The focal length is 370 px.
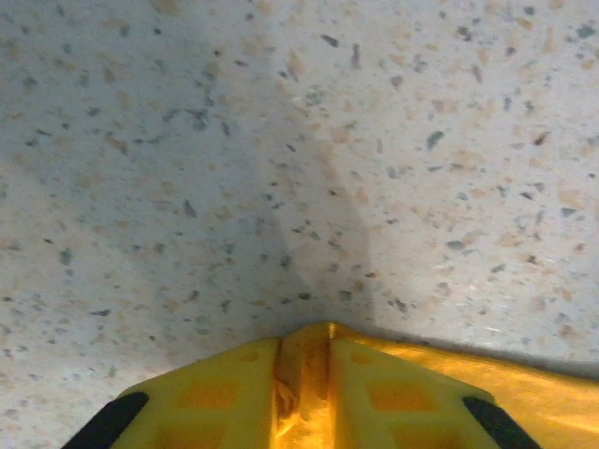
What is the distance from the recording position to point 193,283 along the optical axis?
90 millimetres

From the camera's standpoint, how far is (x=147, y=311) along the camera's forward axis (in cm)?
9.2

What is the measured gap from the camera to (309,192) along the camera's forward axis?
8.4 cm

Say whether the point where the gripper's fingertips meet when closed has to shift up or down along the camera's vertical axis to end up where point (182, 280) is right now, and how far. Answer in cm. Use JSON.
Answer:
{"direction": "up", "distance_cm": 2.0}

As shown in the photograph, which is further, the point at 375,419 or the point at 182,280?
the point at 182,280

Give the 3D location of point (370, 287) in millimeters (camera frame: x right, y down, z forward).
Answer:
(17, 16, 89)

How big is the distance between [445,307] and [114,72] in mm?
94

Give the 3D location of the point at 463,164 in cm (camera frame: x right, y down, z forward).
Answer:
(3.7, -1.4, 8.2)

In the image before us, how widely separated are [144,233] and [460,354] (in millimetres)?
84

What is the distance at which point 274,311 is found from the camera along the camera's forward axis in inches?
3.58

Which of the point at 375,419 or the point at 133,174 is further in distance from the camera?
the point at 133,174

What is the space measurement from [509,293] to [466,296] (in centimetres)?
1.1

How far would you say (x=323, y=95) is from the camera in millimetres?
79

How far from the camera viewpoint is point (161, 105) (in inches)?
3.16

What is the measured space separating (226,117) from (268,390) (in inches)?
2.25

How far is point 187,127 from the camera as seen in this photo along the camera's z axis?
3.20 inches

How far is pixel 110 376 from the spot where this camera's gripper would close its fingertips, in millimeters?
52

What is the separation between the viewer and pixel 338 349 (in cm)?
8.1

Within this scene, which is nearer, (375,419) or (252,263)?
(375,419)

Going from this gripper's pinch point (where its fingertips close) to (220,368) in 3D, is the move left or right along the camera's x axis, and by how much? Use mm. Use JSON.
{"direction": "left", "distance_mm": 17}

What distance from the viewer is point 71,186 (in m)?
0.085

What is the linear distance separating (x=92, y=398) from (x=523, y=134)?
0.417 feet

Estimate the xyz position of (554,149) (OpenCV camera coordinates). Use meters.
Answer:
(0.057, -0.017, 0.081)

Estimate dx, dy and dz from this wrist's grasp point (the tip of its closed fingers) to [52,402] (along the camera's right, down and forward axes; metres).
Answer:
(-0.069, 0.015, 0.005)
